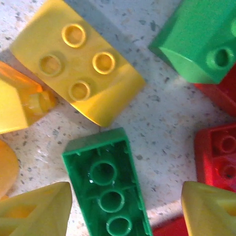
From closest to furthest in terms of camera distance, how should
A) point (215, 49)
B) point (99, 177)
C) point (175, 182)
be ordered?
point (215, 49) < point (99, 177) < point (175, 182)

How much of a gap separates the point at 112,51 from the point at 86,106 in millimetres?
27

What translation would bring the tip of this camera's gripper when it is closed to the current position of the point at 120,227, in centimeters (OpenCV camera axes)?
(-0.3, 2.4, 1.1)

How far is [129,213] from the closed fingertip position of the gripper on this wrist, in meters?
0.02

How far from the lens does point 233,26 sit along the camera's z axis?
2.94 inches

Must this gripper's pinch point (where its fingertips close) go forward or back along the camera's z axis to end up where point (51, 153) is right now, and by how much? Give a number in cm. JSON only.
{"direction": "forward", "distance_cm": 1.9}

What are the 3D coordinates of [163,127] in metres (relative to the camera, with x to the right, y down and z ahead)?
(0.027, 0.005, 0.114)

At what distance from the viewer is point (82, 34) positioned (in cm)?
8.0

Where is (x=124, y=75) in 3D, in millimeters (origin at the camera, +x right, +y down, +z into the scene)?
(3, -19, 87)

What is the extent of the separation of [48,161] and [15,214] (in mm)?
42

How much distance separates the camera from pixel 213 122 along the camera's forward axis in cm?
11.6

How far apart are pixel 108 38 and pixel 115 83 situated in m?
0.03

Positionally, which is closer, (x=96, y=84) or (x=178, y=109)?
(x=96, y=84)

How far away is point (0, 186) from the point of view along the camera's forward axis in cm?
9.1

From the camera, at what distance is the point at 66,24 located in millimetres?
80

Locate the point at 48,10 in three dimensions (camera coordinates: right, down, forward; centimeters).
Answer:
(-2.9, -4.6, 8.2)

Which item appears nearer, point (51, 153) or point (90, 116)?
point (90, 116)

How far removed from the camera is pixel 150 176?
4.71 inches

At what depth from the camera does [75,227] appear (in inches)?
4.83

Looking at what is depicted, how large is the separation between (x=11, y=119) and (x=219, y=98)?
9.5 cm

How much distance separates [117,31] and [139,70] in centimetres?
2.3

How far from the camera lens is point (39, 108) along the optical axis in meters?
0.08

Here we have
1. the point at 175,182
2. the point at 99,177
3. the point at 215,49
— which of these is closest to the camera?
the point at 215,49

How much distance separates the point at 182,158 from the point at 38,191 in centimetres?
8.3

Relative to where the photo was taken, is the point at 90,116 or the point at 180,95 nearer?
the point at 90,116

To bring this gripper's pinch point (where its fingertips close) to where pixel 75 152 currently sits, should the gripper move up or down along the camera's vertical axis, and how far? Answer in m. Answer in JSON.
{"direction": "up", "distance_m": 0.020}

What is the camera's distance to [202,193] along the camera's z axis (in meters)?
0.07
